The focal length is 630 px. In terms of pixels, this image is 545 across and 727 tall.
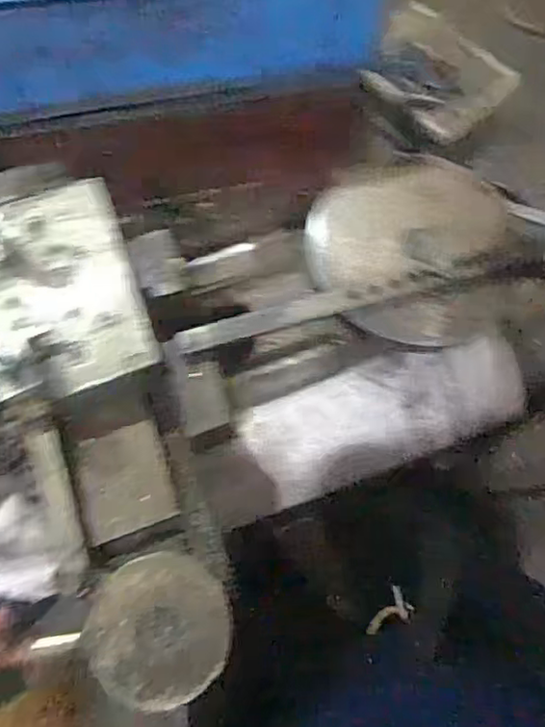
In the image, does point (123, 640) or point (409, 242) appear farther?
point (409, 242)

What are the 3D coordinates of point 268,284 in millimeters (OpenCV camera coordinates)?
(-4, -76, 608)

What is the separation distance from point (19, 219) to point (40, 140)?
10.3 cm

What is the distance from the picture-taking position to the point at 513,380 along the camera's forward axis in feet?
2.171

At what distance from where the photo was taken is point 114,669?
44.9 cm

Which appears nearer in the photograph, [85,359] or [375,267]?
[85,359]

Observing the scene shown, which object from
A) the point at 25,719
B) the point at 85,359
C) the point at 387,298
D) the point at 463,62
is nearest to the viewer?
the point at 25,719

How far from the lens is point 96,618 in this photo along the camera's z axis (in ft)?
1.520

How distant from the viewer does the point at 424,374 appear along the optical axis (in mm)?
634

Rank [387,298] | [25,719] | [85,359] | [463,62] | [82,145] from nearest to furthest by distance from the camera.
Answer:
[25,719] → [85,359] → [387,298] → [82,145] → [463,62]

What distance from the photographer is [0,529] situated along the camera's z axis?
2.120 feet

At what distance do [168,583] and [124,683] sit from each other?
0.070m

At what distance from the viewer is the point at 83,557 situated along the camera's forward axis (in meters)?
0.468

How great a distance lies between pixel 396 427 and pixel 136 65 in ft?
1.415

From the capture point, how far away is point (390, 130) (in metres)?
0.781

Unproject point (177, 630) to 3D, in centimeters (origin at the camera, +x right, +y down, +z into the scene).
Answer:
(-6.7, 19.1, 45.8)

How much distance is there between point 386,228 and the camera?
58.7 cm

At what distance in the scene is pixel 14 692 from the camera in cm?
42.9

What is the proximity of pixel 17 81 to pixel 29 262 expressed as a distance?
0.165m

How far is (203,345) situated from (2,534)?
0.296m

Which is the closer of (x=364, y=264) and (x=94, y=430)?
(x=94, y=430)

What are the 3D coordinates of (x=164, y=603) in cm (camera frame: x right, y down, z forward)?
(-7.8, 17.4, 46.5)
